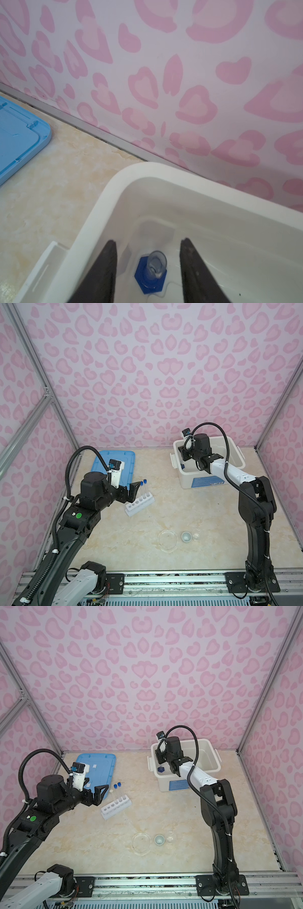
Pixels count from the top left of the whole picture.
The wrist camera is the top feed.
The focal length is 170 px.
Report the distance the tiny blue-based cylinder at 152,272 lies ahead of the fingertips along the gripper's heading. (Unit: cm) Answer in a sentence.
The approach depth from the fingertips to the tiny blue-based cylinder at 152,272 is about 7.2 cm.

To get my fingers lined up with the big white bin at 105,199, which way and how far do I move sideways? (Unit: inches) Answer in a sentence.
To line the gripper up with the big white bin at 105,199, it needs to move 1.1 in left.

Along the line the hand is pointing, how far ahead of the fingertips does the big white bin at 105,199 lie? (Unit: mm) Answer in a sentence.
In the pointing direction, the distance still to close between the jaws and the big white bin at 105,199 is 28 mm.

